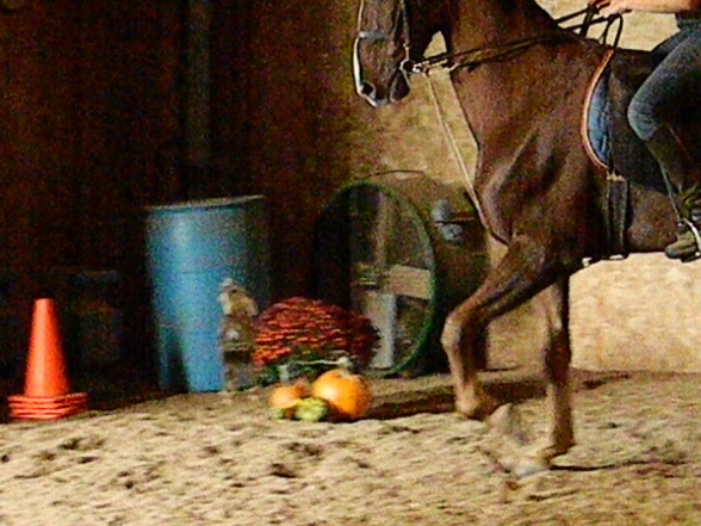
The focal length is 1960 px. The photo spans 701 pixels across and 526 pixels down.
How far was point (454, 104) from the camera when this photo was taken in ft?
34.1

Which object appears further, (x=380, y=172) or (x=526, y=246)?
(x=380, y=172)

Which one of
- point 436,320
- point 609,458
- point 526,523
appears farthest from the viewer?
point 436,320

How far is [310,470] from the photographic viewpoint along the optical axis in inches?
291

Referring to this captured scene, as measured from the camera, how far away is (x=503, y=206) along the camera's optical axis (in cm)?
717

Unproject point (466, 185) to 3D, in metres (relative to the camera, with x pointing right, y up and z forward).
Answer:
(0.60, 0.40, 10.15)

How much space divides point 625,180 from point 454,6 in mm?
916

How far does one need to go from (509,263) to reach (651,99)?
0.79 metres

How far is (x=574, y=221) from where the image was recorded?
714 centimetres

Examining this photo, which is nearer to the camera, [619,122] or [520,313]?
[619,122]

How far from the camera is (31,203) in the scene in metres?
10.5

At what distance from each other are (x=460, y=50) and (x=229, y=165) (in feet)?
13.4

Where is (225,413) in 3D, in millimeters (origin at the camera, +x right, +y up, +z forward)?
(-568, -685, 8968)

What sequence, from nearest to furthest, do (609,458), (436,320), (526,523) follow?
(526,523) → (609,458) → (436,320)

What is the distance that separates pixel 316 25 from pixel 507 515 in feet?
16.3

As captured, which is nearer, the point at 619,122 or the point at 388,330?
the point at 619,122

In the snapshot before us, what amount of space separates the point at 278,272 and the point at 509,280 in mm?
4124

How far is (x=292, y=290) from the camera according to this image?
1099 centimetres

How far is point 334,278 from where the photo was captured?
1065 centimetres

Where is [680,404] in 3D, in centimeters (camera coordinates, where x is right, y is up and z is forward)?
(146, -63, 871)

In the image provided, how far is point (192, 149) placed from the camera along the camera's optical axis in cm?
1117

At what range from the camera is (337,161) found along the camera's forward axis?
10.8 meters

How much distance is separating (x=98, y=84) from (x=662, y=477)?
504cm
